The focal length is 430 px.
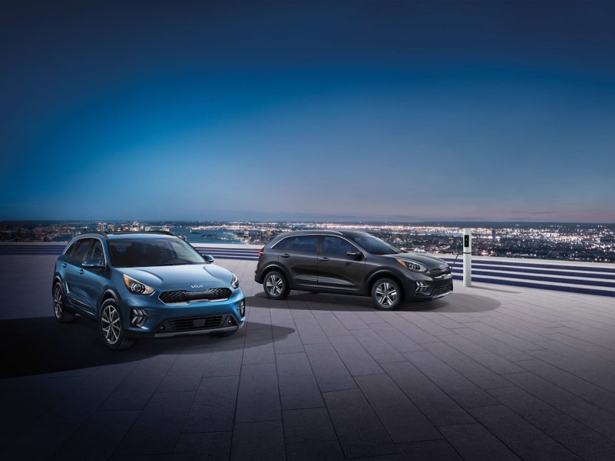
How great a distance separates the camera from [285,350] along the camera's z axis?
19.9ft

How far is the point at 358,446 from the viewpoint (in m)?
3.33

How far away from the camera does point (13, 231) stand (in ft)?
115

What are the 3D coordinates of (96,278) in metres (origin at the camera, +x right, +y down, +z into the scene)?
(-3.23, 0.74, 6.61)

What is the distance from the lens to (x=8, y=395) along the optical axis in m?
4.46

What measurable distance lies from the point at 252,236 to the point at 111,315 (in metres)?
17.9

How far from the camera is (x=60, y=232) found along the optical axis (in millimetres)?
34960

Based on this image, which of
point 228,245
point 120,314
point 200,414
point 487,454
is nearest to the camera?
point 487,454

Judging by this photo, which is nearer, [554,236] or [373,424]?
[373,424]

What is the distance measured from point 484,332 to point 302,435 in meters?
4.57

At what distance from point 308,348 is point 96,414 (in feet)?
9.67

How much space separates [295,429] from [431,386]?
1.73 m

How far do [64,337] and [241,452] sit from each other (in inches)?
189

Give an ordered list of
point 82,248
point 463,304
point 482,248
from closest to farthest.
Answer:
1. point 82,248
2. point 463,304
3. point 482,248

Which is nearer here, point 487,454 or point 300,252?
point 487,454

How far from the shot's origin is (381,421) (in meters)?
3.78

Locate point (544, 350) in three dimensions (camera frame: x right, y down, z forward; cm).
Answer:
(330, 168, 599)

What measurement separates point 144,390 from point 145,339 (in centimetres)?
183

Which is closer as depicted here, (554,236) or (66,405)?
(66,405)

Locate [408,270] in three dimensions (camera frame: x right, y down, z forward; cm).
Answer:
(206, 82, 882)

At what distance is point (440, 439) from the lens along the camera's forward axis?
3.44 meters

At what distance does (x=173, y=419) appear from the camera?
12.6ft

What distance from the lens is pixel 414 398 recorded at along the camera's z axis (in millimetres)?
4309
